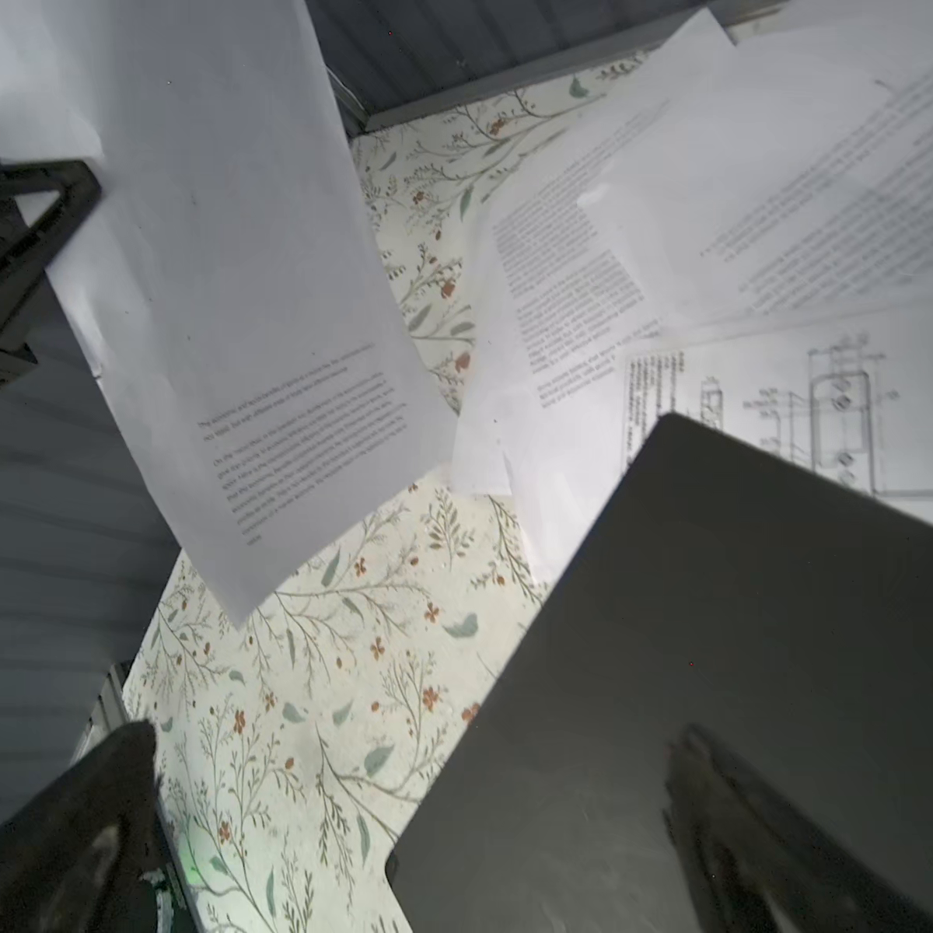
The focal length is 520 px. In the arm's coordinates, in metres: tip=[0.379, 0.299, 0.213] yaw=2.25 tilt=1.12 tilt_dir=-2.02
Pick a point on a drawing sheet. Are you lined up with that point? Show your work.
Drawing sheet: at (913, 141)
Where the gripper would land if lowered vertically: (708, 749)
Gap right in the picture ≈ 0.149 m
Gap up in the picture ≈ 0.233 m
Picture right, in the arm's axes = (cos(yaw), sin(yaw)) = (cos(2.25), sin(2.25)) = (-0.628, 0.778)
Picture up, in the arm's axes = (-sin(yaw), cos(yaw)) = (-0.778, -0.628)
Move = gap right · picture right + gap up · picture up = 0.149 · (-0.628, 0.778) + 0.233 · (-0.778, -0.628) = (-0.275, -0.030) m
Target = tip + move = (0.379, 0.299) + (-0.275, -0.030) = (0.104, 0.269) m
Length of the move = √((-0.275)² + (-0.030)²) = 0.277 m
Lined up (within 0.02 m)? 0.277 ≥ 0.02, so no
